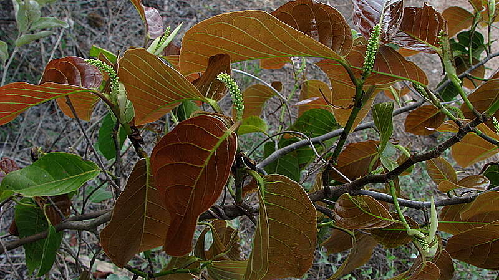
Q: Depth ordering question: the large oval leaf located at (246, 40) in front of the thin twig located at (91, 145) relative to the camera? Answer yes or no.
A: Yes.
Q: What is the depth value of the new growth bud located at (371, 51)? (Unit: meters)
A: 0.422 m.
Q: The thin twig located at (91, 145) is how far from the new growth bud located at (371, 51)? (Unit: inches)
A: 11.0 in.
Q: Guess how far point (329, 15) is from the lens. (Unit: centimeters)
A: 44.5 cm.
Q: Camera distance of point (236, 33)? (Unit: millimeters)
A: 406 mm.
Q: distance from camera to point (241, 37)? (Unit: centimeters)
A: 40.7 cm.
